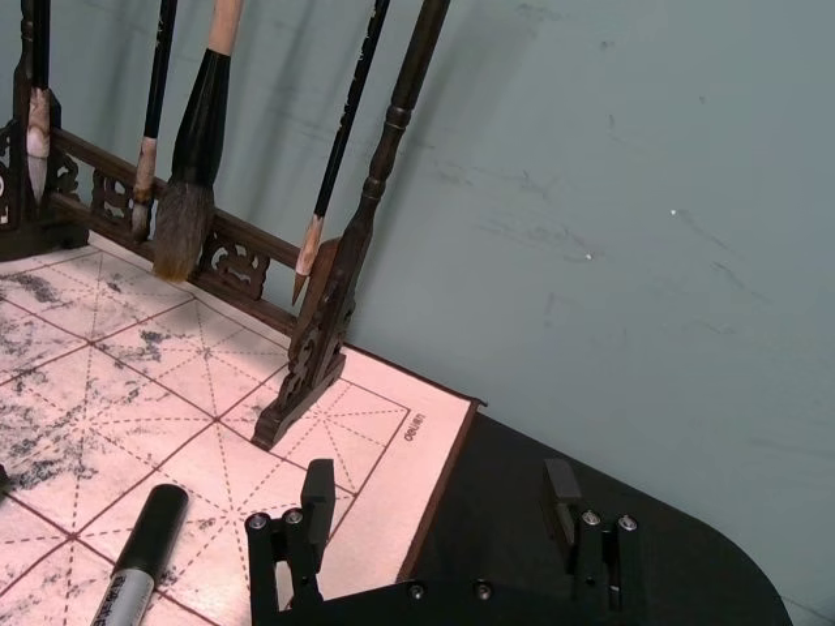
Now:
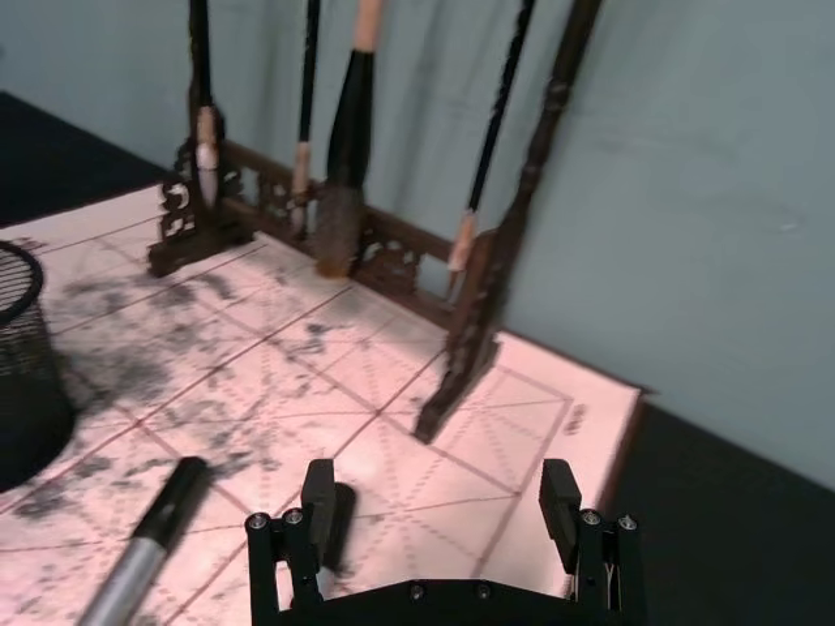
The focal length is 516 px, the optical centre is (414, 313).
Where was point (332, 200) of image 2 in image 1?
[176, 196]
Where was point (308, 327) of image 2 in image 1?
[142, 335]
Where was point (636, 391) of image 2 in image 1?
[472, 402]
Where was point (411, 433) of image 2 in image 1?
[250, 440]
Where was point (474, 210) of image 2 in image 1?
[320, 217]
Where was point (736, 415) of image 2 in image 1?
[552, 423]
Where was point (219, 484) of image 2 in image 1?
[18, 494]
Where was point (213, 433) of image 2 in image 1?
[16, 440]
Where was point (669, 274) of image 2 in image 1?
[497, 295]
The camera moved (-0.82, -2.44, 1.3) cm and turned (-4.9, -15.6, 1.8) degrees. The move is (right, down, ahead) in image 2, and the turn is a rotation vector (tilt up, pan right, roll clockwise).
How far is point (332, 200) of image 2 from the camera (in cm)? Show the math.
In image 1: (176, 196)
Lens distortion: small
With the camera's turn undone = (176, 196) rotated by (4.9, 15.6, -1.8) degrees = (324, 165)
Disparity in y = 165 - 200 = -35 px
Pixels from centre = 165 - 313 = -148 px
Depth = (focal length * move down - pixels from centre * move ahead) / disparity = (516 * (-2.44) - (-148) * 1.3) / (-35) = (-1259.04 - (-192.4)) / (-35) = -1066.64 / (-35) = 30.5 cm
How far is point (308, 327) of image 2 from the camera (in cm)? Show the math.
In image 1: (142, 335)
Lens distortion: small
With the camera's turn undone = (142, 335) rotated by (4.9, 15.6, -1.8) degrees = (303, 296)
Disparity in y = 296 - 327 = -31 px
Pixels from centre = 296 - 313 = -17 px
Depth = (focal length * move down - pixels from centre * move ahead) / disparity = (516 * (-2.44) - (-17) * 1.3) / (-31) = (-1259.04 - (-22.1)) / (-31) = -1236.94 / (-31) = 39.9 cm
